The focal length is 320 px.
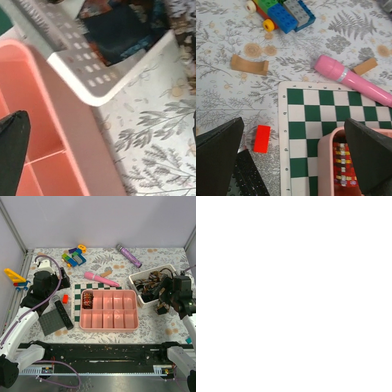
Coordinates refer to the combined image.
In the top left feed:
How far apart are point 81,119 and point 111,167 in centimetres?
6.5

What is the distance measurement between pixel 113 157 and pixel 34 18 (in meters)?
0.176

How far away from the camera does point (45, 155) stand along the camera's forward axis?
0.324 m

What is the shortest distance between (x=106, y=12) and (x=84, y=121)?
0.372 ft

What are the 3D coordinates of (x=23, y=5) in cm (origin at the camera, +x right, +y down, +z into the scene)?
(-7.0, -8.8, 29.9)

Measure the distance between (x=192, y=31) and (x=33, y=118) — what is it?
0.207 metres

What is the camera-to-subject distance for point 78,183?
38.9 centimetres

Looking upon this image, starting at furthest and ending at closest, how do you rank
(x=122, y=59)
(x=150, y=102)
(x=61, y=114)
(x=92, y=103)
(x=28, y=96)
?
1. (x=28, y=96)
2. (x=150, y=102)
3. (x=122, y=59)
4. (x=61, y=114)
5. (x=92, y=103)

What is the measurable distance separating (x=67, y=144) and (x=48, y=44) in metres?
0.091

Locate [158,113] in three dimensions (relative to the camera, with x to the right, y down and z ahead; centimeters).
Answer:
(6.5, 1.6, 33.5)

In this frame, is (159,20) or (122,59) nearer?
(159,20)

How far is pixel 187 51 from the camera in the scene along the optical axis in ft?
0.762

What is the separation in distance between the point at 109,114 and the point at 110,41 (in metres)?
0.090

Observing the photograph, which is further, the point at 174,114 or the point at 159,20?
the point at 174,114

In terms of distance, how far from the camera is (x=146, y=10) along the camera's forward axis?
0.294 metres

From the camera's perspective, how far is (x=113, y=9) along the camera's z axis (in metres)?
0.299

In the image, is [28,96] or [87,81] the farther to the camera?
[28,96]

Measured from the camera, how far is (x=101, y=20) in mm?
301

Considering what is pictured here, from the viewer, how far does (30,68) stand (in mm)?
385

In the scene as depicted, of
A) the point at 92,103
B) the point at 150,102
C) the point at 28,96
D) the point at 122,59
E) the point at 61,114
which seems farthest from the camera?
the point at 28,96

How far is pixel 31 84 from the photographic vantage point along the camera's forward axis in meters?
0.380

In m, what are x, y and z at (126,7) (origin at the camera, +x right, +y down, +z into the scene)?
(0.028, -0.087, 0.299)

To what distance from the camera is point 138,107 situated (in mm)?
343
